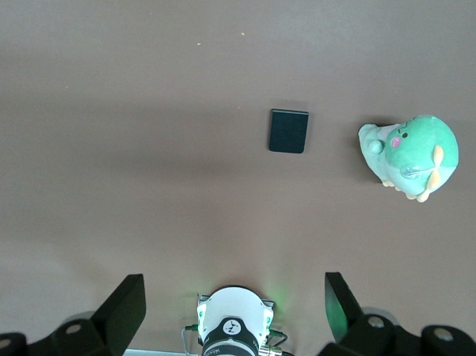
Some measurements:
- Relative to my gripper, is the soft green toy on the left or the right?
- right
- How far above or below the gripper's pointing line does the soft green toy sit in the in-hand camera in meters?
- 0.042 m up
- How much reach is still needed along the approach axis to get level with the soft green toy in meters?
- 0.293 m
